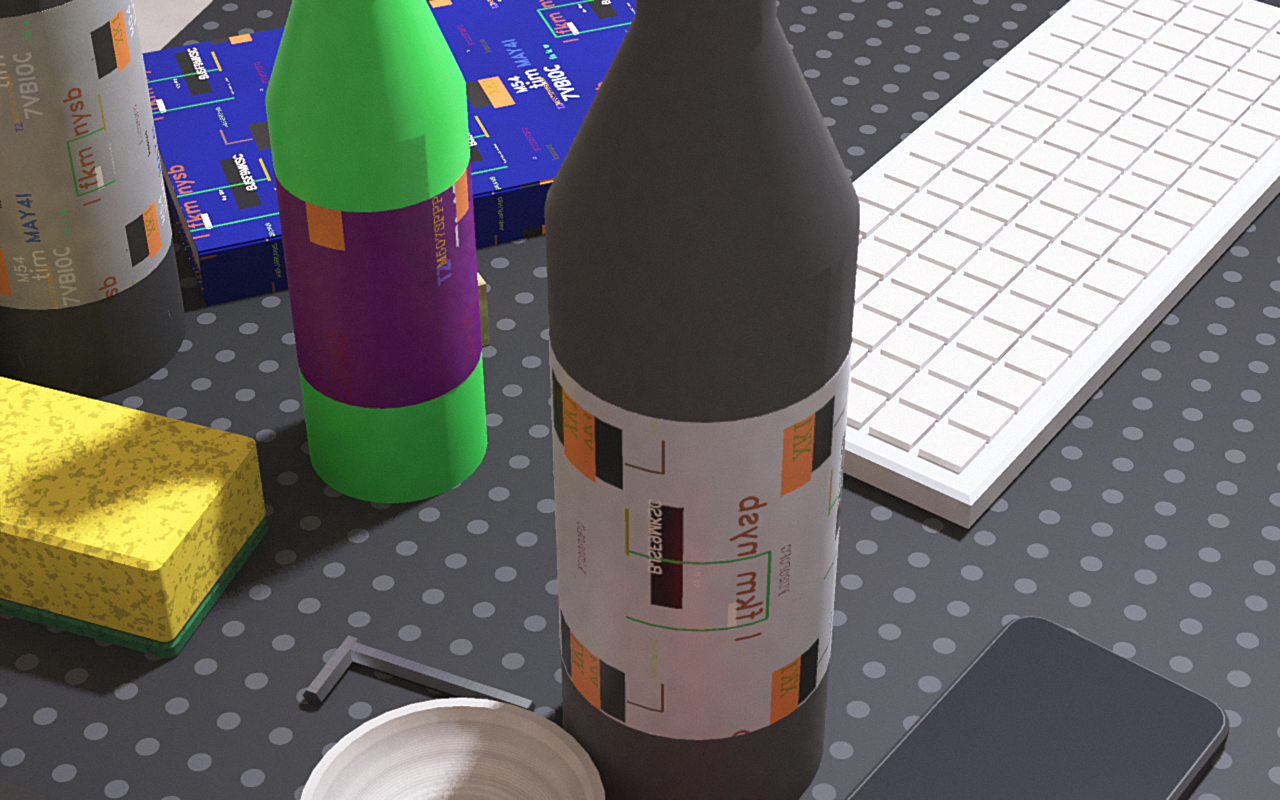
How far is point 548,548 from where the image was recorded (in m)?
0.719

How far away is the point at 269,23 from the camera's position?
3.227 feet

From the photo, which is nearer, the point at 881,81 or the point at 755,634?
the point at 755,634

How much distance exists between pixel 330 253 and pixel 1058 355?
256 mm

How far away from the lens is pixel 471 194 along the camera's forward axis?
2.277 feet

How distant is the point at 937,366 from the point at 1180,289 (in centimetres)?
11.1

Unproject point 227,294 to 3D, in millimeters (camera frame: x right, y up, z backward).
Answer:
(-151, 39, -821)

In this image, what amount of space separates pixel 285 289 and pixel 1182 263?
329mm

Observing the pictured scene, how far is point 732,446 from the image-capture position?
53.7 cm

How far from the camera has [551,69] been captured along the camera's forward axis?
90.5 centimetres

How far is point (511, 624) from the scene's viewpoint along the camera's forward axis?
27.25 inches

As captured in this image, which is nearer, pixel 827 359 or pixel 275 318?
pixel 827 359

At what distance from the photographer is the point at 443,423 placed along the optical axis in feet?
2.373

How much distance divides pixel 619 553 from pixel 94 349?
277 millimetres

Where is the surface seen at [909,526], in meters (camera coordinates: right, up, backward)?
(0.087, -0.041, -0.727)

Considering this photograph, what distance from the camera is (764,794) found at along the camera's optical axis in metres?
0.623

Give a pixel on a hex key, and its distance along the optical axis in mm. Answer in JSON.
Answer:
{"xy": [403, 672], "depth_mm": 670}

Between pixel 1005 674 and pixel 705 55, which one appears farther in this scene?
pixel 1005 674
